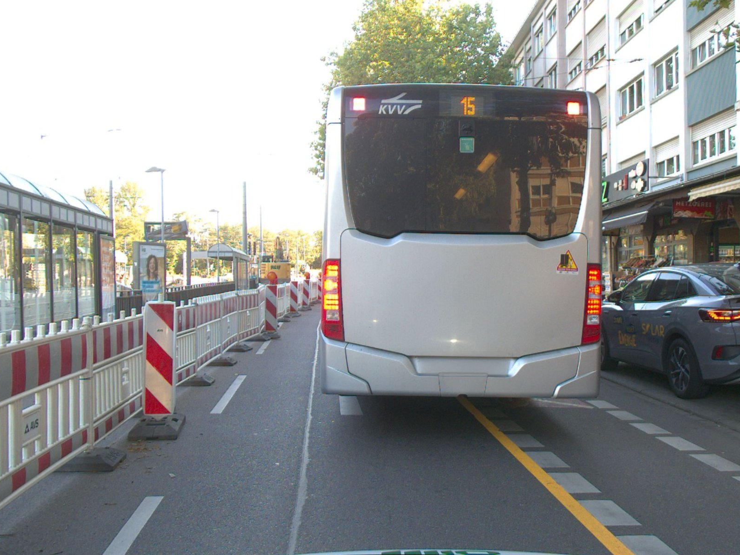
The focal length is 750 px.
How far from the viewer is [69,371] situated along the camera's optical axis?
5416 millimetres

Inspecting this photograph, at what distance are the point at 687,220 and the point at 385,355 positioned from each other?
64.2ft

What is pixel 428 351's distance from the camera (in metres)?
6.43

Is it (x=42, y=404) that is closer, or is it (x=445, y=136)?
(x=42, y=404)

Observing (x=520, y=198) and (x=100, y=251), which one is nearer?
(x=520, y=198)

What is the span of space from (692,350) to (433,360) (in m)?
4.20

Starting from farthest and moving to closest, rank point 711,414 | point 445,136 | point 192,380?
point 192,380
point 711,414
point 445,136

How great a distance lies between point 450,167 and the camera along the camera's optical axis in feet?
21.3

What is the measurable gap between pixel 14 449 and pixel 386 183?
11.3 feet

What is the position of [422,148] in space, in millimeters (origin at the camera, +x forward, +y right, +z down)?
(6442, 455, -1064)

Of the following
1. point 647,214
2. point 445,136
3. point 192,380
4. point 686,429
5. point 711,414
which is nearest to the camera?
point 445,136

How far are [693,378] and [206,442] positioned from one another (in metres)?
5.75

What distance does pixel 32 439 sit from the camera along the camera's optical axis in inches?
190

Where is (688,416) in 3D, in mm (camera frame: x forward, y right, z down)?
(8217, 3558, 1480)

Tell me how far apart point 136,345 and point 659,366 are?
6.65 meters

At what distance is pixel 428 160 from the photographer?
6.45 m

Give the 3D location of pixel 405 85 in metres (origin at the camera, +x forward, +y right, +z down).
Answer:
(6.55, 0.32, -1.61)

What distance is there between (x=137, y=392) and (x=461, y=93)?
4.04 m

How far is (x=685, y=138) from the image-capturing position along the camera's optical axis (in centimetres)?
2268

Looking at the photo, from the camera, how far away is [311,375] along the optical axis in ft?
36.5

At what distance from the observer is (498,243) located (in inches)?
253

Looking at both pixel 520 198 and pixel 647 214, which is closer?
pixel 520 198

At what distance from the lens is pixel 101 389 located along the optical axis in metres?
6.21
